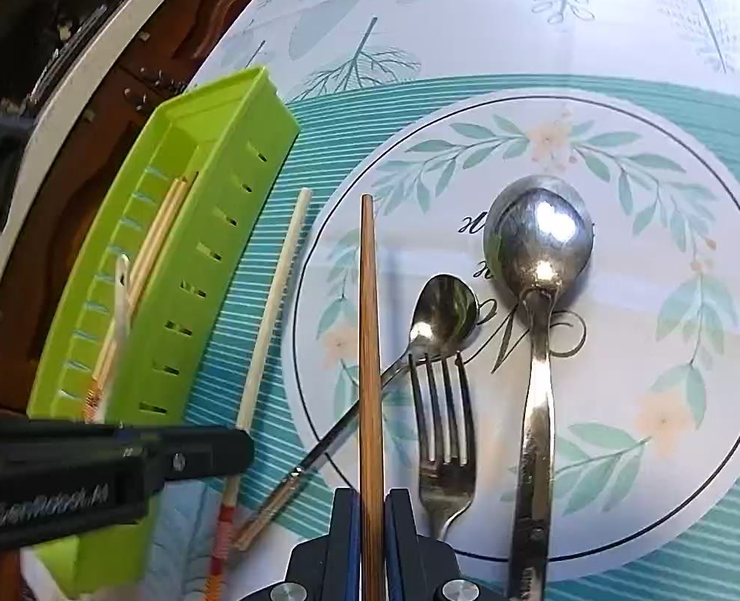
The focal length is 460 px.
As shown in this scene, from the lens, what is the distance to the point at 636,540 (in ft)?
0.353

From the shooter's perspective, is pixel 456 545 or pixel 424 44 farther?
pixel 424 44

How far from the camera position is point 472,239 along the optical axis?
0.579ft

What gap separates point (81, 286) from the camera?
25.6 centimetres

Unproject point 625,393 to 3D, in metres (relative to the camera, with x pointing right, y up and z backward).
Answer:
(0.081, -0.026, -0.128)

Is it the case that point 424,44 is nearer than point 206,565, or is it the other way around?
point 206,565

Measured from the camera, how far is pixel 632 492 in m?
0.114

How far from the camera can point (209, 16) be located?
53.7 cm

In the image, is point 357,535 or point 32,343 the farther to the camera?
point 32,343

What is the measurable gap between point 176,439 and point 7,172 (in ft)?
0.325

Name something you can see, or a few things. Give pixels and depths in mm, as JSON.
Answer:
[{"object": "brown chopstick", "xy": [368, 344], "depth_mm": 138}]

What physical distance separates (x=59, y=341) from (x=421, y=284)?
0.752 ft

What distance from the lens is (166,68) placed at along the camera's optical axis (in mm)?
497

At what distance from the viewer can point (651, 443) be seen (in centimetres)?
11.8

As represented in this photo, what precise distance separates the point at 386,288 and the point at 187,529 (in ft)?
0.487

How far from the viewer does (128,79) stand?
0.452 metres

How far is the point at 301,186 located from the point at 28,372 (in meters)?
0.383

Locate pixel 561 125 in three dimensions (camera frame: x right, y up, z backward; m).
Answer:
(0.082, 0.080, -0.178)
